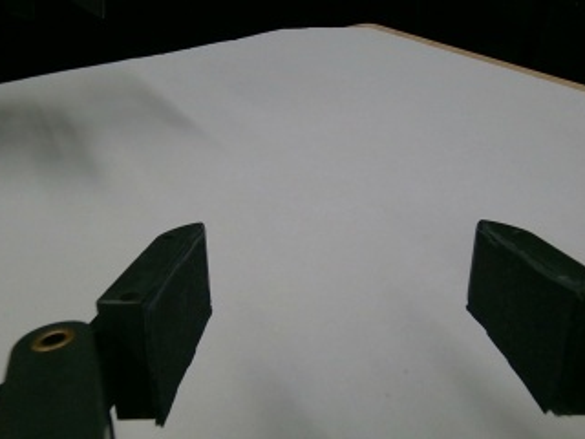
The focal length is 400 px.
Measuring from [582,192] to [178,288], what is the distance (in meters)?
0.274

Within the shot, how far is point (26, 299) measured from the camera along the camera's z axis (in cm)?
20.2

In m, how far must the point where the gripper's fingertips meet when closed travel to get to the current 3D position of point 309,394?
0.077

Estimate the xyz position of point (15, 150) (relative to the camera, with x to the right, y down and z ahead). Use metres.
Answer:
(-0.219, -0.054, 0.319)

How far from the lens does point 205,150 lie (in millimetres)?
309

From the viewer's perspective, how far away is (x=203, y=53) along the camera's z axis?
495 mm

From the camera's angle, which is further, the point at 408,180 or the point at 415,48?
the point at 415,48

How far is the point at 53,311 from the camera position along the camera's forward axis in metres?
0.195

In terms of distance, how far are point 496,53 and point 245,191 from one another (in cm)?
150.8

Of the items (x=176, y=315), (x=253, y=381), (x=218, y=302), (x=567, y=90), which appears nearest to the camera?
(x=176, y=315)

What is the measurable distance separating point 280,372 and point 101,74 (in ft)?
1.370

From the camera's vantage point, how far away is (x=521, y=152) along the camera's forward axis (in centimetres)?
29.1

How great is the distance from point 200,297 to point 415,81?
1.267ft

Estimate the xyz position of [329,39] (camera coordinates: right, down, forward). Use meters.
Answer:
(0.050, -0.240, 0.527)

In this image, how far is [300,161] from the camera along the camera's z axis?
29.1 centimetres

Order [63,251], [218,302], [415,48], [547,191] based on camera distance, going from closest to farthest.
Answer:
[218,302] → [63,251] → [547,191] → [415,48]

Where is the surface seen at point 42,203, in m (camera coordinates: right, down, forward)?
(-0.163, -0.010, 0.264)

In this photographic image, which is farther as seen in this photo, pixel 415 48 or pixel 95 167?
pixel 415 48

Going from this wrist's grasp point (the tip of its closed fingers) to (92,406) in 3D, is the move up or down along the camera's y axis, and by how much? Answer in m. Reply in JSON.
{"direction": "down", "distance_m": 0.017}

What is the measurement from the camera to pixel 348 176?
27.4cm

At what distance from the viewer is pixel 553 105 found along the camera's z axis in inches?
13.84

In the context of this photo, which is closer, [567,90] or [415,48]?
[567,90]

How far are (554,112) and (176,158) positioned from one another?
324 millimetres

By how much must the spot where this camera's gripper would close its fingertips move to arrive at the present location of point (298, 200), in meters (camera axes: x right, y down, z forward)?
(-0.008, -0.019, 0.143)

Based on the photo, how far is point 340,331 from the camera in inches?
7.03

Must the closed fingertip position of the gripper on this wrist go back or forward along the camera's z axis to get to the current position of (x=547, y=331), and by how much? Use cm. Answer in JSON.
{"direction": "back", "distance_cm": 4.2}
